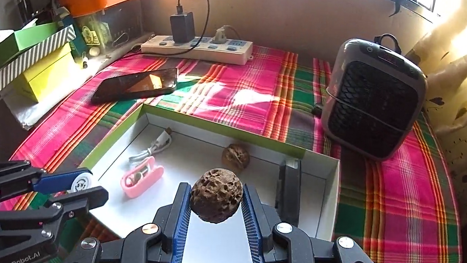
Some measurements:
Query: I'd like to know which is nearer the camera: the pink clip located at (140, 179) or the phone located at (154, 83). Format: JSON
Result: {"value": "pink clip"}
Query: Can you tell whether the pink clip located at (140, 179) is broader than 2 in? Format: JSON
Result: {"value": false}
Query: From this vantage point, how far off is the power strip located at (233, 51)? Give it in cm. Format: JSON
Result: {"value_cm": 37.5}
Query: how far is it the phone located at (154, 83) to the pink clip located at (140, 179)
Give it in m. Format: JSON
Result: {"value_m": 0.191}
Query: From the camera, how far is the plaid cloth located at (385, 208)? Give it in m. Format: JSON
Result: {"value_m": 0.166}
